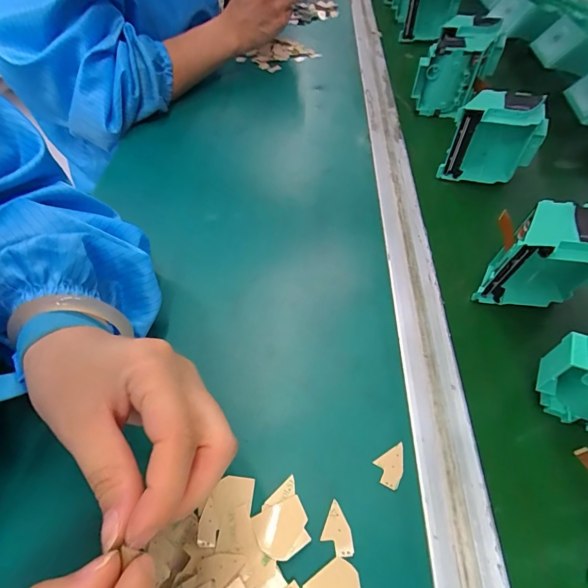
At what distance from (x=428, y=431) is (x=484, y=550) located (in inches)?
2.50

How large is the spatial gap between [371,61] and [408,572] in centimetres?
61.4

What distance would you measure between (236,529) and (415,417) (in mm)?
127

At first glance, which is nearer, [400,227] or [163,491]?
[163,491]

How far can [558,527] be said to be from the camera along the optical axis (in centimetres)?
22.5

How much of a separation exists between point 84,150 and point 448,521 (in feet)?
2.106

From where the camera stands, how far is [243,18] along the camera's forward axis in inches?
20.36

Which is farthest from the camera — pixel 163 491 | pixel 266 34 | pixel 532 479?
pixel 266 34

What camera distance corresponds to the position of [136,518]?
0.130 m

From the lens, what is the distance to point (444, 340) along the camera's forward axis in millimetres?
270

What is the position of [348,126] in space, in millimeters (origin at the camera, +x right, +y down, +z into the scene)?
(66, -202, 448)

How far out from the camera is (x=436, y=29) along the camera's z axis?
570 mm

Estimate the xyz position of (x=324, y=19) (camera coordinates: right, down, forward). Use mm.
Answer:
(53, -492, 670)

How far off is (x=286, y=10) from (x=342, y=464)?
559mm

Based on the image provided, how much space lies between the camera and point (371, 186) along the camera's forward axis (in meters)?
0.373

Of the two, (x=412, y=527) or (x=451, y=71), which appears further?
(x=451, y=71)

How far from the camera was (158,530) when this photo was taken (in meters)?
0.131

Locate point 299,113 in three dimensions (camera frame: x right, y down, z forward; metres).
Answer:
(0.006, -0.237, 0.486)

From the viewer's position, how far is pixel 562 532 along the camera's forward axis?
22.4 cm

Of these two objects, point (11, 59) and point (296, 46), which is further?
point (296, 46)

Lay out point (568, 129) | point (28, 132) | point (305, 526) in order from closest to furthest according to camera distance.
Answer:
point (305, 526) < point (28, 132) < point (568, 129)

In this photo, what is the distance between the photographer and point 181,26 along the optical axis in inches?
19.88

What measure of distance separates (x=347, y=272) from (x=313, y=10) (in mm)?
593
